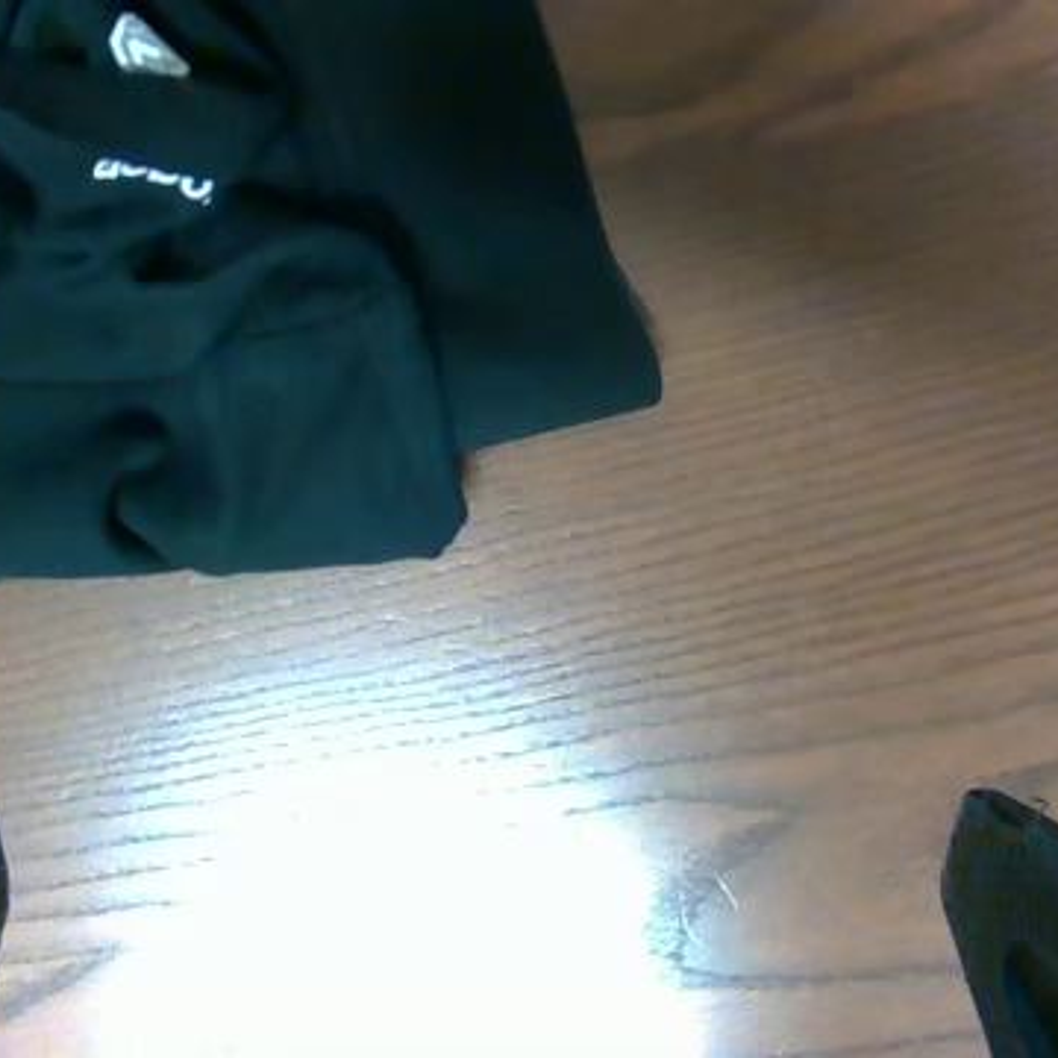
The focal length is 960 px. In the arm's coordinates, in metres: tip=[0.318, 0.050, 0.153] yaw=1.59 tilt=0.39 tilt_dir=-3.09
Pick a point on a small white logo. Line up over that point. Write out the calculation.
Small white logo: at (145, 57)
Going straight down, the gripper lands at: (479, 631)
Gap right in the image: about -0.081 m
Gap up in the image: about 0.144 m
Image right, in the arm's axes = (cos(yaw), sin(yaw)) = (cos(1.59), sin(1.59)) = (-0.019, 1.000)
Image up, in the arm's axes = (-sin(yaw), cos(yaw)) = (-1.000, -0.019)
Move = gap right * image right + gap up * image up = -0.081 * (-0.019, 1.000) + 0.144 * (-1.000, -0.019) = (-0.142, -0.084) m
Goal = tip + move = (0.318, 0.050) + (-0.142, -0.084) = (0.176, -0.034) m
Distance to move = sqrt((-0.142)^2 + (-0.084)^2) = 0.165 m
Lined up before the move (within 0.02 m)? 0.165 >= 0.02, so no
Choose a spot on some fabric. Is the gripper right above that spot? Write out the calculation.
Fabric: at (10, 310)
Going straight down, the gripper lands at: (479, 631)
Gap right in the image: about -0.119 m
Gap up in the image: about 0.084 m
Image right, in the arm's axes = (cos(yaw), sin(yaw)) = (cos(1.59), sin(1.59)) = (-0.019, 1.000)
Image up, in the arm's axes = (-sin(yaw), cos(yaw)) = (-1.000, -0.019)
Move = gap right * image right + gap up * image up = -0.119 * (-0.019, 1.000) + 0.084 * (-1.000, -0.019) = (-0.082, -0.121) m
Goal = tip + move = (0.318, 0.050) + (-0.082, -0.121) = (0.236, -0.071) m
Distance to move = sqrt((-0.082)^2 + (-0.121)^2) = 0.146 m
Lined up (within 0.02 m)? 0.146 >= 0.02, so no
